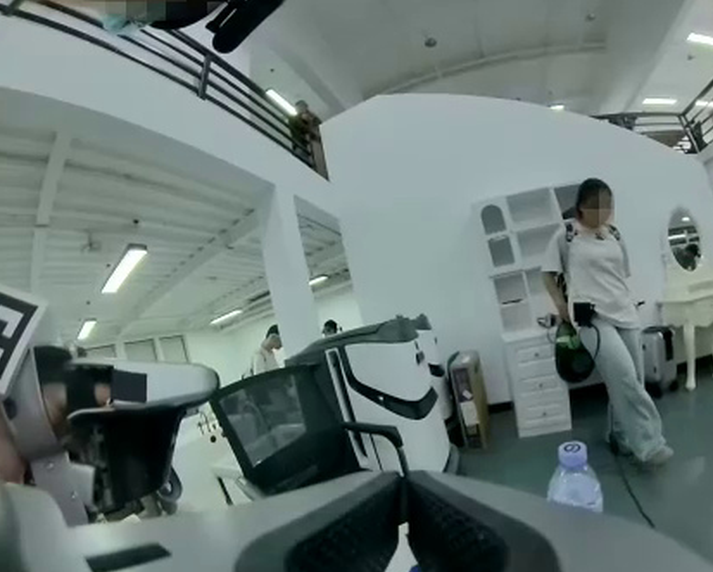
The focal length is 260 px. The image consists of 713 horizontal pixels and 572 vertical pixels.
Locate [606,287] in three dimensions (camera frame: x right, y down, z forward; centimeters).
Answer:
(126.5, -5.7, 97.8)

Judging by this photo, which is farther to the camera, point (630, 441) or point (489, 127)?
point (489, 127)

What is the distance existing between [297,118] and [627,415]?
4.112 metres

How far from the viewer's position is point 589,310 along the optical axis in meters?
0.988

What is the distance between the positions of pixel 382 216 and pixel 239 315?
4.589 m

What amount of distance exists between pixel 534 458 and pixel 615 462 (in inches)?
19.48

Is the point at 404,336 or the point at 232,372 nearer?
the point at 404,336

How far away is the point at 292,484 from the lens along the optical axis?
0.872 metres

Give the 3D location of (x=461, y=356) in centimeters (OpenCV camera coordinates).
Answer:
(80.9, 53.2, 183.5)

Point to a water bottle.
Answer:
(577, 479)

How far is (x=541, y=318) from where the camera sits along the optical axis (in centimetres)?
169.6

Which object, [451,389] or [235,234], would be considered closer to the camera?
[451,389]

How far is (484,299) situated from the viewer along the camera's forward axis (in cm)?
210.5

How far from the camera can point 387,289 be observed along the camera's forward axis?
8.309ft

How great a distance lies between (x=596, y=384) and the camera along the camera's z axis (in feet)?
5.121

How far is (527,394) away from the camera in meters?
1.411

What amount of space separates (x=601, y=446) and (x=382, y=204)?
106.74 inches

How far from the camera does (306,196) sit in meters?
2.433
